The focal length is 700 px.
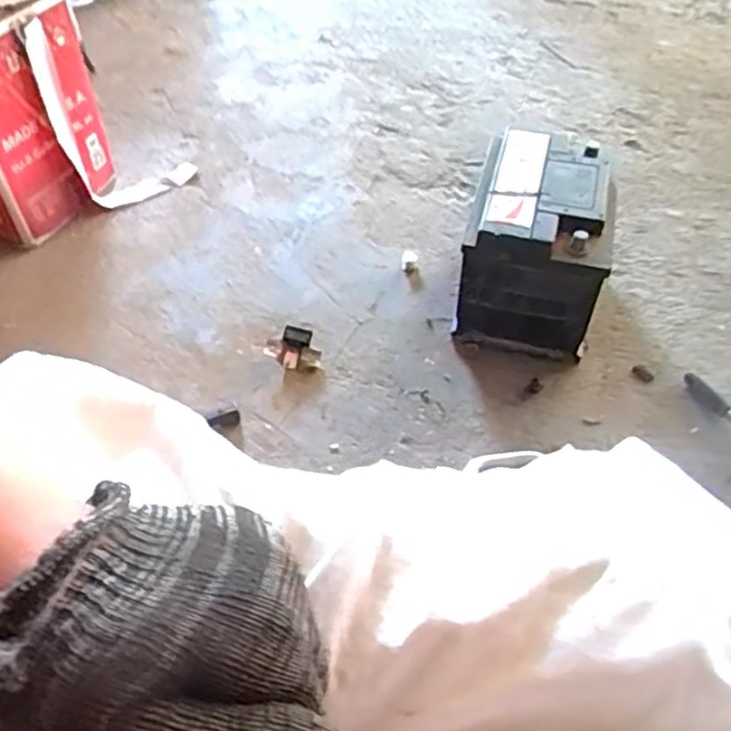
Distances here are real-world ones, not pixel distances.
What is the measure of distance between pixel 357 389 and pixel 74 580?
0.69m

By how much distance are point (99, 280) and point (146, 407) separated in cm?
75.1

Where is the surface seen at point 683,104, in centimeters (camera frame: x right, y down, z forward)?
(56.0, -46.0, 124.0)

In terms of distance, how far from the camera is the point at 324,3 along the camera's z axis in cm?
162.0

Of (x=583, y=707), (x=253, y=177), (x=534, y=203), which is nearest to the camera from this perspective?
(x=583, y=707)

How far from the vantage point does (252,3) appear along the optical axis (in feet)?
5.39

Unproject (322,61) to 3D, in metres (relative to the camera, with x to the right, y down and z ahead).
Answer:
(-0.089, -0.626, 1.452)

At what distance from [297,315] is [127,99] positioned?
0.68m

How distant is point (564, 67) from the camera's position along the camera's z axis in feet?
4.44

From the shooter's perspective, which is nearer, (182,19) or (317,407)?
(317,407)

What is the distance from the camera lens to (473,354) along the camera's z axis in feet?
3.02

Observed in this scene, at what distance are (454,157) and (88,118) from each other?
594 mm

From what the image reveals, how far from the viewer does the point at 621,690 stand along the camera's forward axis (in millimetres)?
261

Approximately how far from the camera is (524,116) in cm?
128.6

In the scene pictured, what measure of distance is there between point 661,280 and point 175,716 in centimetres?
94.7

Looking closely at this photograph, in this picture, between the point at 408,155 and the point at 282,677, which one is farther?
the point at 408,155

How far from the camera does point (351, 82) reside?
138.2 cm

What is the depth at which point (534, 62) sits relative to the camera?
1.38 meters

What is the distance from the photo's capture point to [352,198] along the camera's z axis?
1.14 m

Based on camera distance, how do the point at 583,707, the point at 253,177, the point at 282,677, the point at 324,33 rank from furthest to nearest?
the point at 324,33 > the point at 253,177 > the point at 583,707 > the point at 282,677

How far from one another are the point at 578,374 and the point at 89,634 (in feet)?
2.53

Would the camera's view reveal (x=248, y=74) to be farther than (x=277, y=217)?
Yes

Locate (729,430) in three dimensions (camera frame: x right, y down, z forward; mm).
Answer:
(420, 75, 811)
